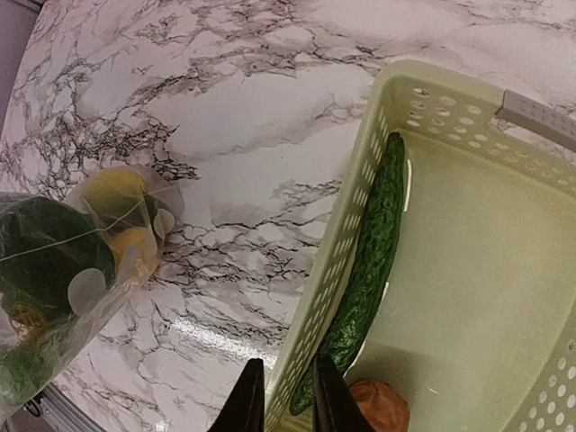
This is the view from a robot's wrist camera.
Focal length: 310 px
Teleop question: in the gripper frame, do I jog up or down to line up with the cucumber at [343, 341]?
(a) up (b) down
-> b
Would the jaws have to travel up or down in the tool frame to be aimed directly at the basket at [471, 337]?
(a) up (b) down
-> b
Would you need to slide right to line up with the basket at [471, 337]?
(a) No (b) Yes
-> b
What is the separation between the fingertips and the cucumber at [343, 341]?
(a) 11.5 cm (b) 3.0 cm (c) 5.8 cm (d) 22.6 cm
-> a
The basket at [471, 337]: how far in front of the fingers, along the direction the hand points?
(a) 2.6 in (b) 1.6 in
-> a
